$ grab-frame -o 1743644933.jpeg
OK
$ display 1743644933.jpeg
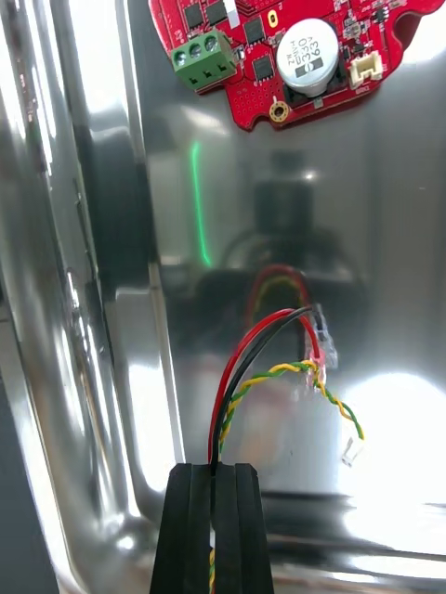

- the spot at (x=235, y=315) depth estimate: 146 mm
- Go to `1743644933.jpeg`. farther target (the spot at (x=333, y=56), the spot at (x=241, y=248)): the spot at (x=241, y=248)
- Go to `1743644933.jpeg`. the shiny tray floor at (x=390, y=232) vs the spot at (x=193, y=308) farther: the spot at (x=193, y=308)
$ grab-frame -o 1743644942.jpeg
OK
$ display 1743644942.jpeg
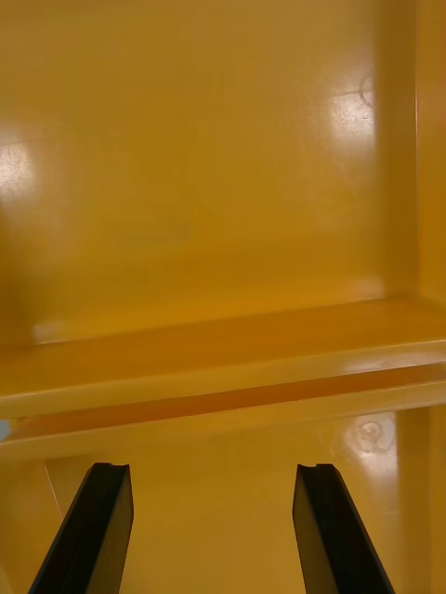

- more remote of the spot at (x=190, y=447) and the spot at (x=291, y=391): the spot at (x=190, y=447)
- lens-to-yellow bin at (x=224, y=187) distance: 235 mm
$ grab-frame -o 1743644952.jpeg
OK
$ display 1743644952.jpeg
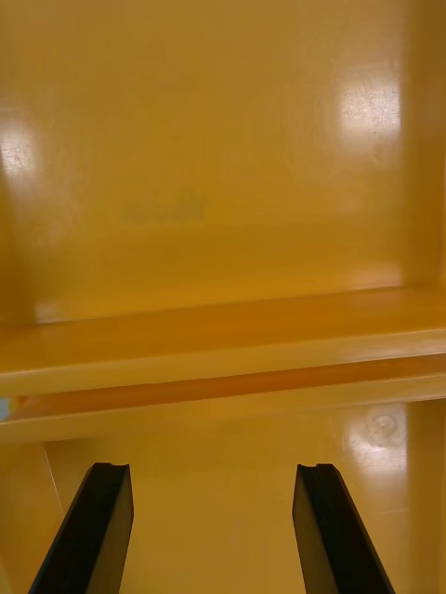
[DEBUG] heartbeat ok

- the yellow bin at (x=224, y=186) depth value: 226 mm
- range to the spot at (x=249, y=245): 235 mm
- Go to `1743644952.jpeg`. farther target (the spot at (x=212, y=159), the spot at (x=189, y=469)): the spot at (x=189, y=469)
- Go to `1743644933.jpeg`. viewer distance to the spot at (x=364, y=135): 121 mm
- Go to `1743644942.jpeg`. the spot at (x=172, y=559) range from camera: 310 mm
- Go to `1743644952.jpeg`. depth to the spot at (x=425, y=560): 305 mm
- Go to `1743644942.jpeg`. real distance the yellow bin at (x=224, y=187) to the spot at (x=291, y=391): 132 mm
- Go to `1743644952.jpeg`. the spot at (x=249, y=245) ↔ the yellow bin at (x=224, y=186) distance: 40 mm
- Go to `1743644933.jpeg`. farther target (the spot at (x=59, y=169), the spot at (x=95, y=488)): the spot at (x=95, y=488)
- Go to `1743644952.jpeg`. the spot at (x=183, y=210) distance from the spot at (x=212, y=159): 35 mm
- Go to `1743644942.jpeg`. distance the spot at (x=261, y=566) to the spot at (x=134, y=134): 357 mm
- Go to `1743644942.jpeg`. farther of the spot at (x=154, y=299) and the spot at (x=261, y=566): the spot at (x=261, y=566)
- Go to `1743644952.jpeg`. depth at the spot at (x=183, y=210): 229 mm
